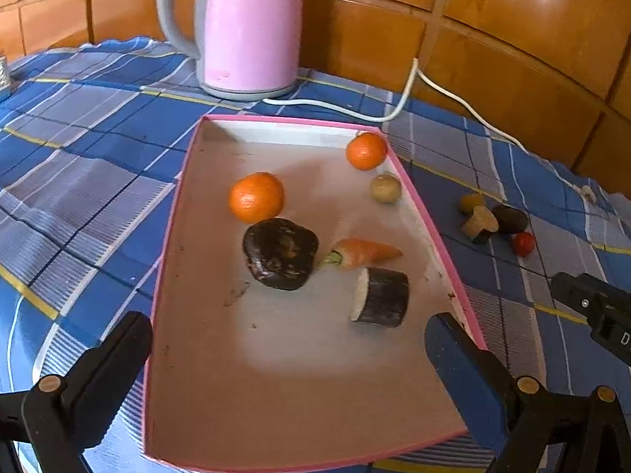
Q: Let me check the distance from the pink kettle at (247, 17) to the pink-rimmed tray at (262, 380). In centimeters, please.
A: 37.1 cm
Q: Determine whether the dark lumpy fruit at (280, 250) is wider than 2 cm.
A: yes
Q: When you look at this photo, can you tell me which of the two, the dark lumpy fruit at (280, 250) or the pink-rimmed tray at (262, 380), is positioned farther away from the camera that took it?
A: the dark lumpy fruit
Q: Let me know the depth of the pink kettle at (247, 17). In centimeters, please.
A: 33.6 cm
